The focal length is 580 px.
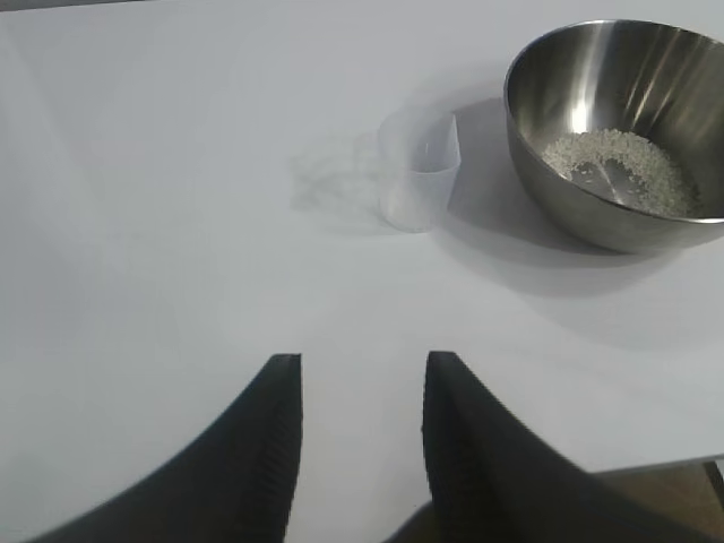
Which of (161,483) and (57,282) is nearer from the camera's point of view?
(161,483)

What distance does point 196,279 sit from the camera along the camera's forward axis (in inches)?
16.97

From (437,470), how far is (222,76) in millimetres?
528

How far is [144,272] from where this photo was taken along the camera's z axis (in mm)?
435

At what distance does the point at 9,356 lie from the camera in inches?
15.53

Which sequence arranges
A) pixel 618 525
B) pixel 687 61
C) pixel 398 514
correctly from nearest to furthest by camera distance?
pixel 618 525 < pixel 398 514 < pixel 687 61

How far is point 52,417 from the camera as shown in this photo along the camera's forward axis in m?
0.37

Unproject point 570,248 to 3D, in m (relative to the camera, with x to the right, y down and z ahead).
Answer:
(0.154, -0.006, 0.449)

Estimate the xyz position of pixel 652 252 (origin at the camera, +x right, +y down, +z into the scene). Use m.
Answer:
(0.214, -0.003, 0.444)

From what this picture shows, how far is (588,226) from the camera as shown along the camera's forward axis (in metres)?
0.40

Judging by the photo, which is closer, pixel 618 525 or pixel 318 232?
pixel 618 525

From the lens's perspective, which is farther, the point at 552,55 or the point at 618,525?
the point at 552,55

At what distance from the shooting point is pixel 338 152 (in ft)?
1.68

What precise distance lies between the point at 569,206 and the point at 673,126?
177 millimetres

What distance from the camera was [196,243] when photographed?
17.69 inches

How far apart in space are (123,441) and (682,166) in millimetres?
466

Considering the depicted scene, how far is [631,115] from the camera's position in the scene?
51.2 centimetres

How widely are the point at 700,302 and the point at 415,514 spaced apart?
257 millimetres

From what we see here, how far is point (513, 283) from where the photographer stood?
1.412 feet

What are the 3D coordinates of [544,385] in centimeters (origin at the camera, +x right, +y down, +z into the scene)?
(11.6, 8.5, 38.7)

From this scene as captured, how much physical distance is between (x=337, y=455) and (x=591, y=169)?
0.32m

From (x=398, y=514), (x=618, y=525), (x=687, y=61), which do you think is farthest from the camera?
(x=687, y=61)

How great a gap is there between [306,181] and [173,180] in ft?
0.36
